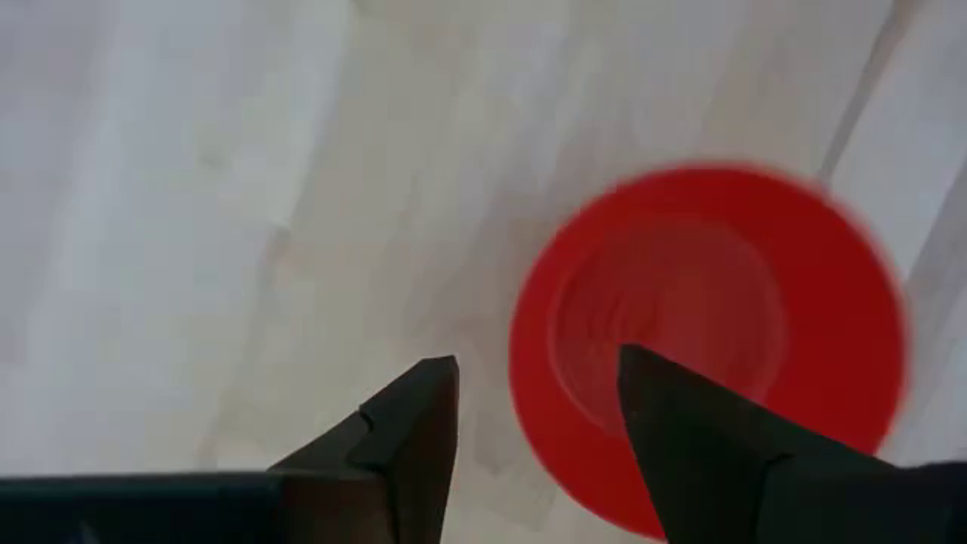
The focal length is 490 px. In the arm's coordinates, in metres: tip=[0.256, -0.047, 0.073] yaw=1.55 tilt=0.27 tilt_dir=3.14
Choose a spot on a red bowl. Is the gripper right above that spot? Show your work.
Red bowl: pixel (710, 265)
Spot straight below the gripper: (514, 305)
Offset right in the picture ≈ 0.078 m
Offset up in the picture ≈ 0.017 m
Picture right, in the arm's axes = (cos(yaw), sin(yaw)) = (cos(1.55), sin(1.55)) = (0.021, 1.000)
Picture up, in the arm's axes = (-sin(yaw), cos(yaw)) = (-1.000, 0.021)
Move = offset right * picture right + offset up * picture up = 0.078 * (0.021, 1.000) + 0.017 * (-1.000, 0.021) = (-0.015, 0.078) m
New position = tip + move = (0.256, -0.047) + (-0.015, 0.078) = (0.241, 0.031) m
Distance to move = sqrt((-0.015)^2 + 0.078^2) = 0.079 m
Lined up (within 0.02 m)? 0.079 >= 0.02, so no
